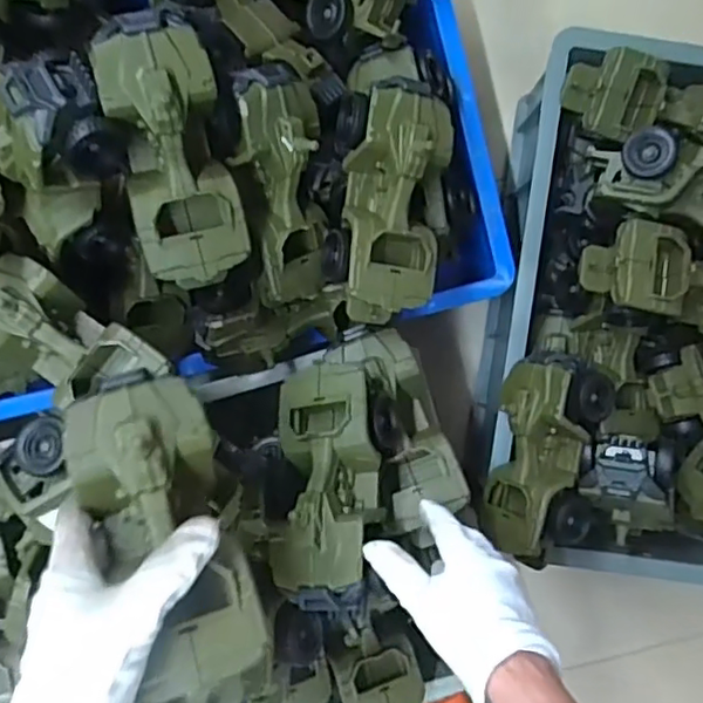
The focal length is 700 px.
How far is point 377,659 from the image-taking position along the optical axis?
2.120ft

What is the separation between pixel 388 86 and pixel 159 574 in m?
0.407

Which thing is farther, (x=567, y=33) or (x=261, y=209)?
(x=567, y=33)

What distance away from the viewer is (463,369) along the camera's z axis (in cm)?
84.9

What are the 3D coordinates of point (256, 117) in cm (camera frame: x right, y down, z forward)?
(-7.2, -17.6, 53.0)

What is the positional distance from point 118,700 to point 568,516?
0.426m

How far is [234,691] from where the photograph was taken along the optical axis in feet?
1.269

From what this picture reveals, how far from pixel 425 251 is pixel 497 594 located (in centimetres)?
27.3

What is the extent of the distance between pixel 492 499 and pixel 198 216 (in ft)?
1.217

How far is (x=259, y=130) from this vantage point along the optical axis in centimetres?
53.4

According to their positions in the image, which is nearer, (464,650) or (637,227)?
(464,650)

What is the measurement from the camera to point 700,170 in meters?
0.599

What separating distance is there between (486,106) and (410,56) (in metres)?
0.263

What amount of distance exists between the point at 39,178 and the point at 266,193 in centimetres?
17.5

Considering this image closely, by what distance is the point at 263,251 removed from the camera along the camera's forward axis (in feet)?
1.867

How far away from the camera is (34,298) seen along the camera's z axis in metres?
0.544

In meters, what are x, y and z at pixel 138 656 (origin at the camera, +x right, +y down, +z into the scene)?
(-0.100, 0.143, 0.330)

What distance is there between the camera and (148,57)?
48.0 centimetres

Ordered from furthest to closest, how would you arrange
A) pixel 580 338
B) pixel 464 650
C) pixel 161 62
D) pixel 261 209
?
1. pixel 580 338
2. pixel 261 209
3. pixel 161 62
4. pixel 464 650

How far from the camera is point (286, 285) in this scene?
589 millimetres

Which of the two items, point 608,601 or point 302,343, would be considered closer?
point 302,343

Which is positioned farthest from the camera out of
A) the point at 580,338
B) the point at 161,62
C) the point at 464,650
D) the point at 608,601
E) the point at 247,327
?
the point at 608,601

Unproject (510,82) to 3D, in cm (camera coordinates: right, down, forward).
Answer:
(18.9, -32.0, 83.6)
